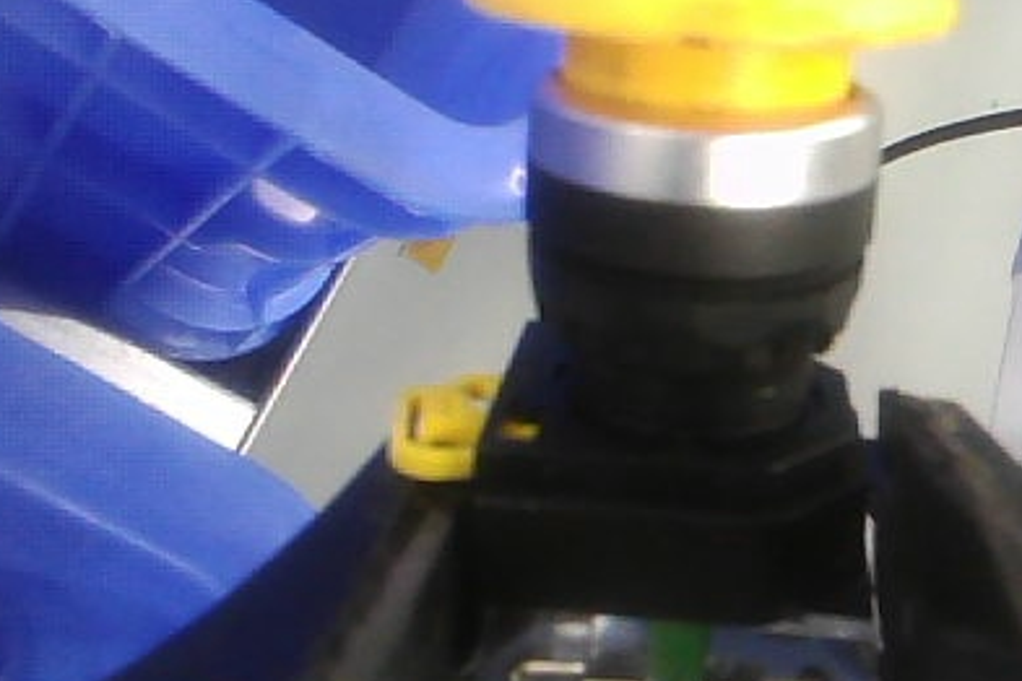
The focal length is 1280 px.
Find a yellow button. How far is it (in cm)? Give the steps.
Location: (706, 19)
Edge pixels: (503, 18), (955, 18)
Apparent span = 955 - 503 = 452 px
Real span ~ 3.3 cm
Distance = focal length * real span / apparent span = 1280 * 3.3 / 452 = 9.3 cm
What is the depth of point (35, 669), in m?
0.27
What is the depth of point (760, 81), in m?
0.09
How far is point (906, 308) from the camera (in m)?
1.48
